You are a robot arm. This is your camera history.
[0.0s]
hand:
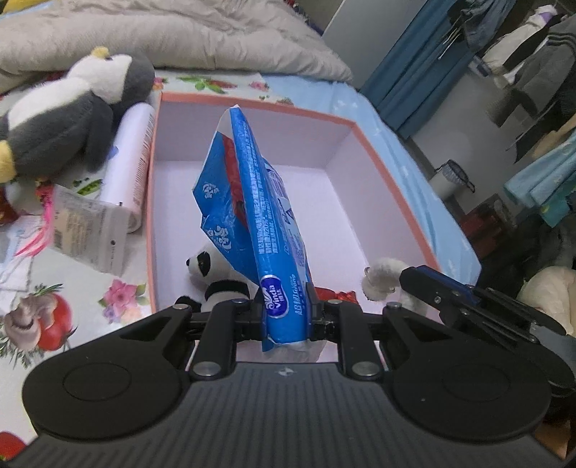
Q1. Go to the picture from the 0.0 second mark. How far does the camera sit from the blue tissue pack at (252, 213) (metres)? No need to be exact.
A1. 0.12 metres

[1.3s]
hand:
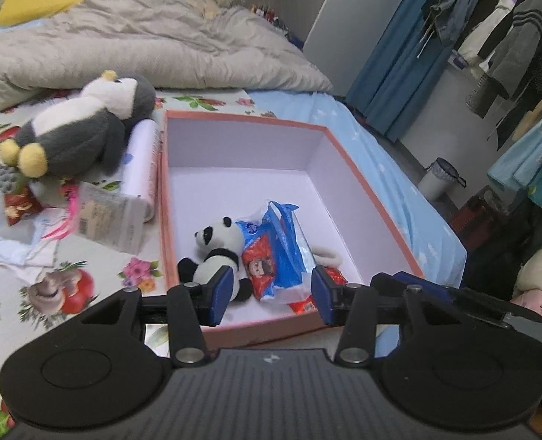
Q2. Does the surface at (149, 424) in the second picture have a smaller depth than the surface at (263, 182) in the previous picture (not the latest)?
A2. Yes

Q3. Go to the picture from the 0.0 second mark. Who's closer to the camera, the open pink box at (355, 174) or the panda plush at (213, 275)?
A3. The panda plush

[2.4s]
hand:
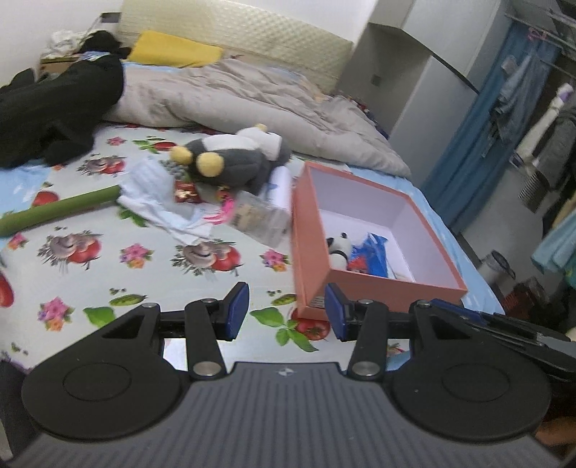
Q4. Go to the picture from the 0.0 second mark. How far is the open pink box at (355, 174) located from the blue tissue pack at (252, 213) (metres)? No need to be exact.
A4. 0.34 metres

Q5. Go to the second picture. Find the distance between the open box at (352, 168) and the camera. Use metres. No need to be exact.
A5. 0.46 metres

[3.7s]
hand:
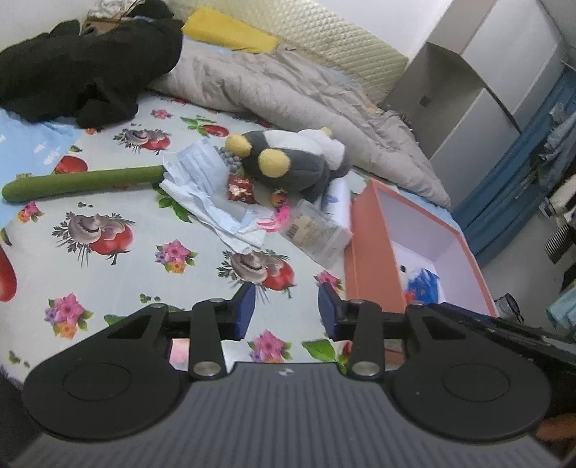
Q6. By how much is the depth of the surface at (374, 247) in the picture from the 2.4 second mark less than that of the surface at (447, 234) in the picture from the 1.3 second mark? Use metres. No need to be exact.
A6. 0.13 metres

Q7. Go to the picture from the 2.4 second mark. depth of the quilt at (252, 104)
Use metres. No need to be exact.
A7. 0.84 metres

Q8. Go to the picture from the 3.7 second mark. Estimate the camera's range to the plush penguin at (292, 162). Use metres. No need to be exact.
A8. 0.47 metres

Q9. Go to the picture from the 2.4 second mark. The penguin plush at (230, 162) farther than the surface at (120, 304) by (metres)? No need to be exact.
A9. 0.21 metres

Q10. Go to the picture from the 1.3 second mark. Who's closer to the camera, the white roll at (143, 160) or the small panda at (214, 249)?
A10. The small panda

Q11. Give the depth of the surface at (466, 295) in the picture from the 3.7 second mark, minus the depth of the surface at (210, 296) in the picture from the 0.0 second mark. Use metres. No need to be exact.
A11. 0.27 metres

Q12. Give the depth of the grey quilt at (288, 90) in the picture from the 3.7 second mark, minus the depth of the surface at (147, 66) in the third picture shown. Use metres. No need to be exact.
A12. -0.54 metres

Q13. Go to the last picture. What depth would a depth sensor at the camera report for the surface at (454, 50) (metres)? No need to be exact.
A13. 1.31 metres

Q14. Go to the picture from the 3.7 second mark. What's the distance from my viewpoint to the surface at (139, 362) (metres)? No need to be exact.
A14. 0.05 metres

